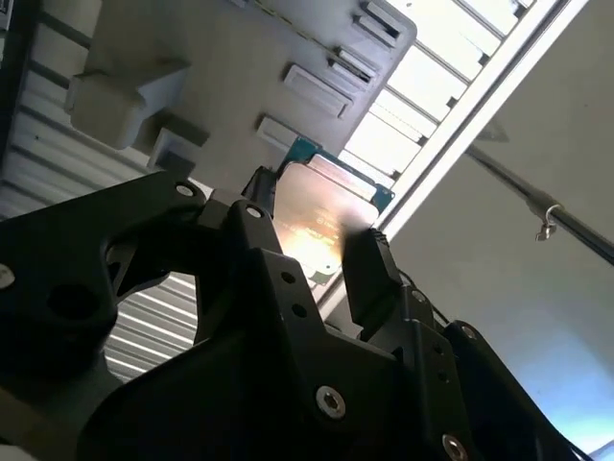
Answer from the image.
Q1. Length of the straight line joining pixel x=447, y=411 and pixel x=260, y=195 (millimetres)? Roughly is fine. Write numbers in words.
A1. Eighty-two millimetres.

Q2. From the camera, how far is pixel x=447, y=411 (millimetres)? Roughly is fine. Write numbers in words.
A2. Seventy-three millimetres.

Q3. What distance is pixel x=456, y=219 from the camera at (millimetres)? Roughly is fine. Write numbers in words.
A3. One thousand three hundred fifty millimetres.

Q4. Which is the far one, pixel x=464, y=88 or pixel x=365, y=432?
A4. Pixel x=464, y=88.

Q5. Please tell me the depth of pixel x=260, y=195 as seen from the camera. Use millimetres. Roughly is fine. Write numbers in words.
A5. One hundred twenty-six millimetres.

